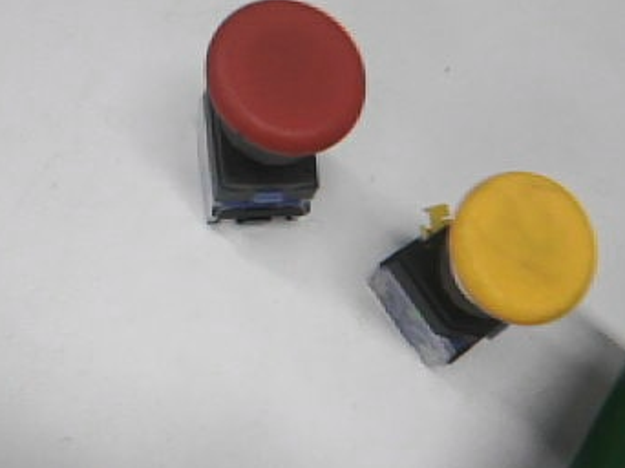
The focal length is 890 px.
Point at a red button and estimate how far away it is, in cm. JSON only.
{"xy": [286, 70], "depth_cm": 21.2}
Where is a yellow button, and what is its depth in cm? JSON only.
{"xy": [521, 231], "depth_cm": 21.9}
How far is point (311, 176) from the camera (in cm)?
24.9
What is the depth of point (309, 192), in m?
0.254
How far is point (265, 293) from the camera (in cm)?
27.8
